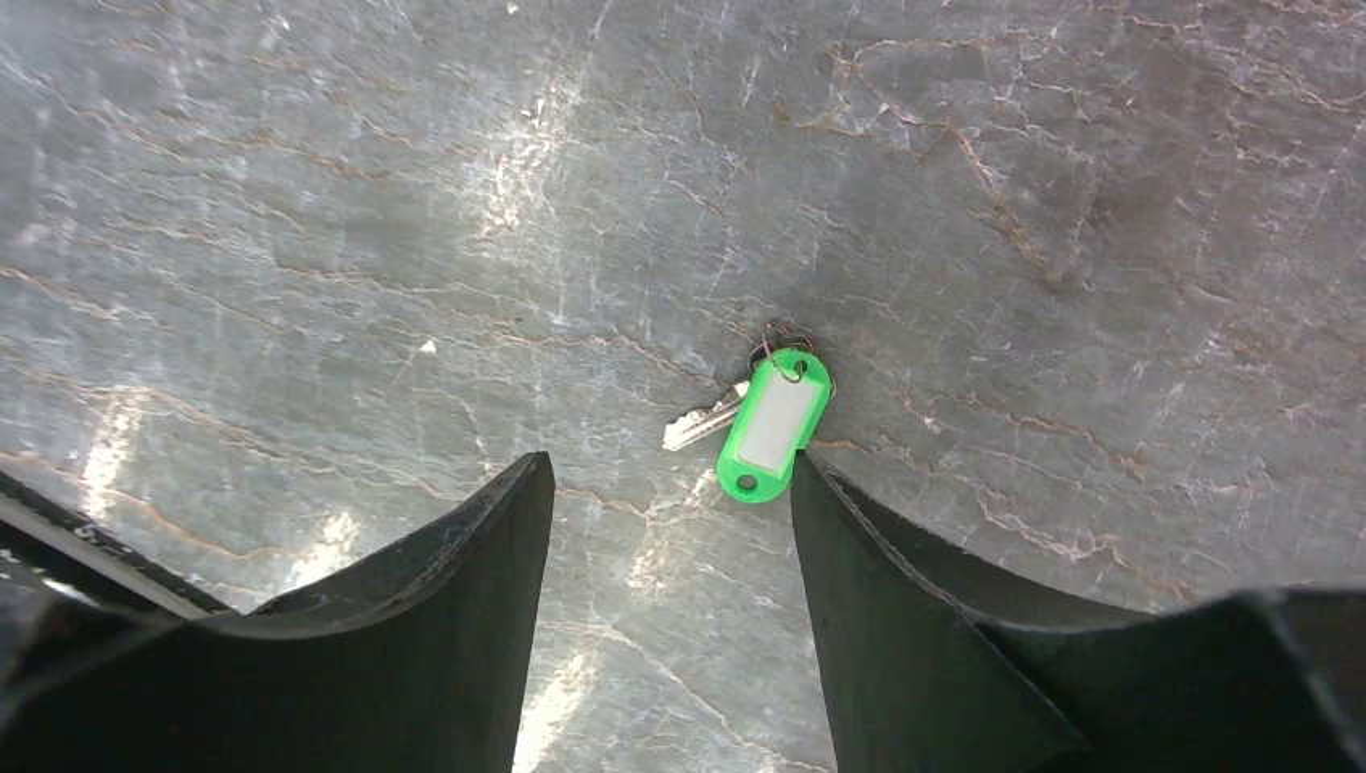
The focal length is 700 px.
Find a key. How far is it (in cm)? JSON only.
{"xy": [699, 422], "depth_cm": 20.4}
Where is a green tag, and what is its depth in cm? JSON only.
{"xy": [790, 395], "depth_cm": 19.7}
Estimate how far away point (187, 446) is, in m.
0.225
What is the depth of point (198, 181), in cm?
20.1
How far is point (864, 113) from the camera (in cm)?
18.0
